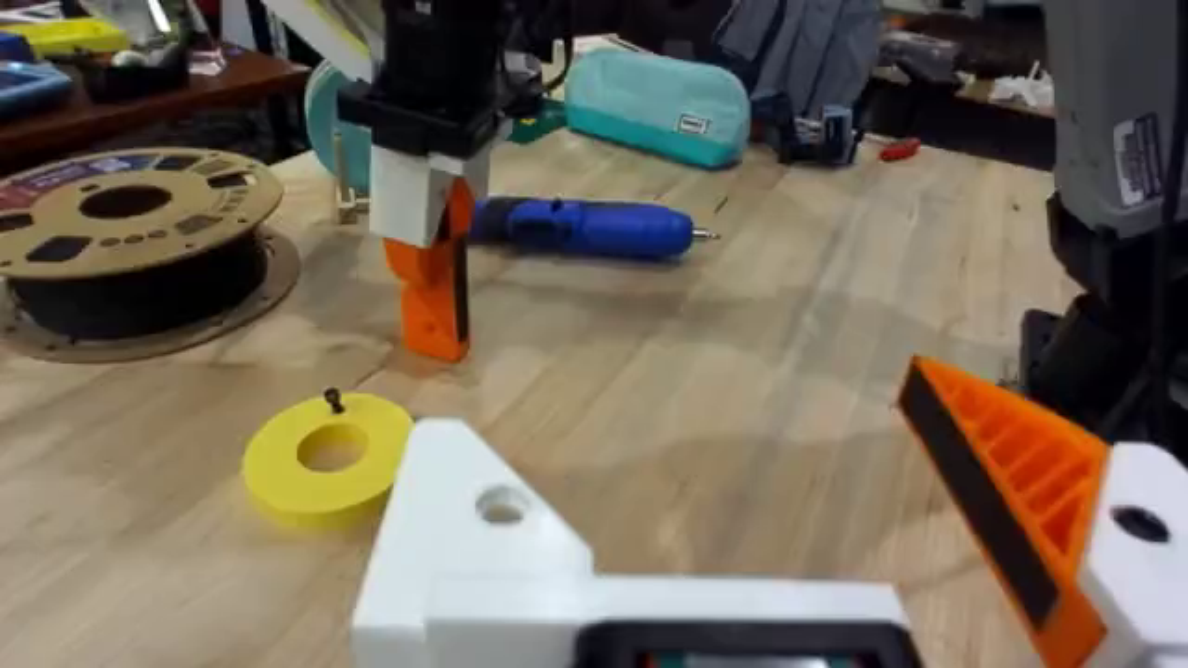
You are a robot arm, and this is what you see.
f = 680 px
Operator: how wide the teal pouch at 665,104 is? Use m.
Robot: 0.102
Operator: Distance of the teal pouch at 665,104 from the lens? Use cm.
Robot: 75.8
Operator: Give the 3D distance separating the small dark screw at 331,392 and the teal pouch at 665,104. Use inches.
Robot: 21.0
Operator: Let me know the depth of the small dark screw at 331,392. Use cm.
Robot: 37.7
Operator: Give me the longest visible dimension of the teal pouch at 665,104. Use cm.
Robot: 22.8
